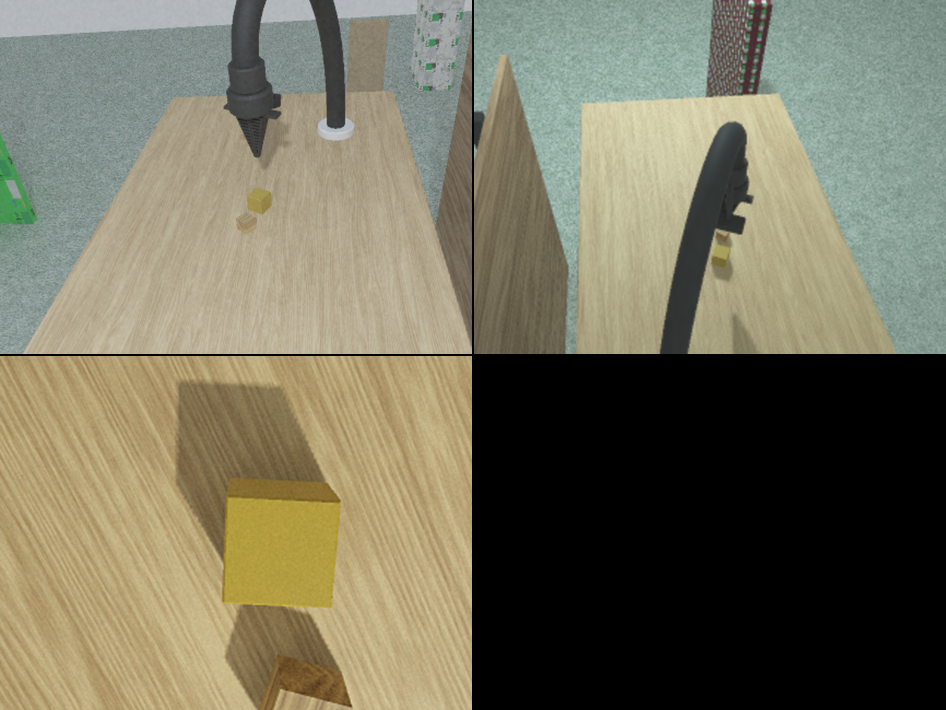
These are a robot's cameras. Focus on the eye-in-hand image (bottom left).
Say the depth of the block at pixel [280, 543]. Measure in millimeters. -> 173 millimeters
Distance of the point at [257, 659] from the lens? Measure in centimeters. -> 22.1 centimeters
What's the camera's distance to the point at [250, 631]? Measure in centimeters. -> 21.9 centimeters
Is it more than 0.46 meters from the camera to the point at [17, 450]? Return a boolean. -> false
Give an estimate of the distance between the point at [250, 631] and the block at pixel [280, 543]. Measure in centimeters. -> 5.8 centimeters
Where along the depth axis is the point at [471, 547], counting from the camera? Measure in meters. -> 0.208 meters
